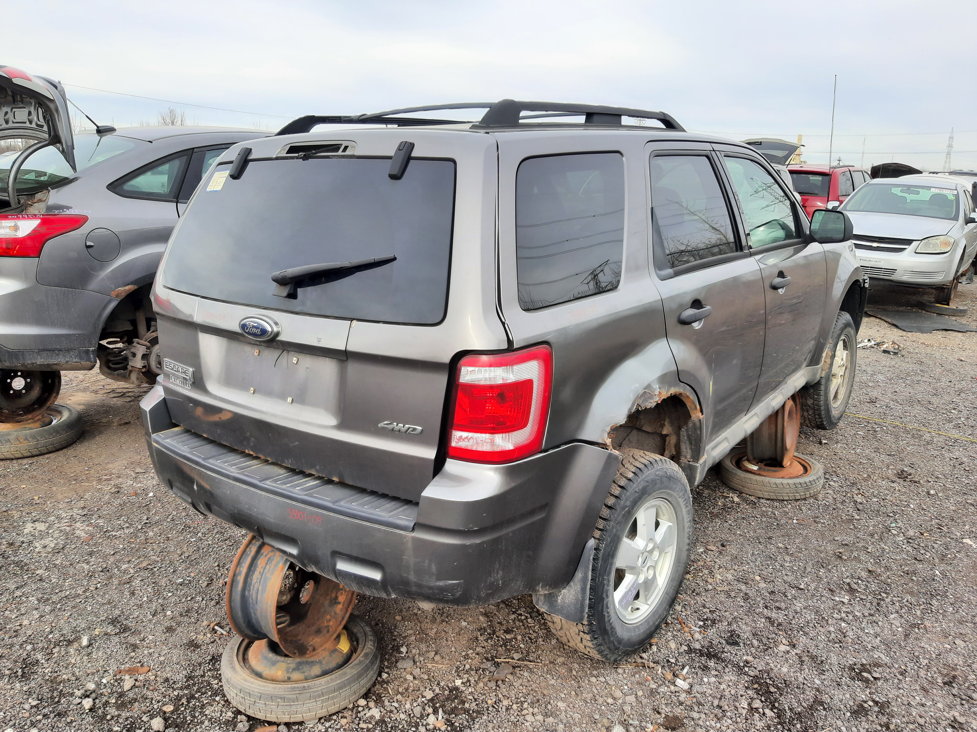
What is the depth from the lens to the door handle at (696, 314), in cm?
235.8
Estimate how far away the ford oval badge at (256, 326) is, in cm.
214.2
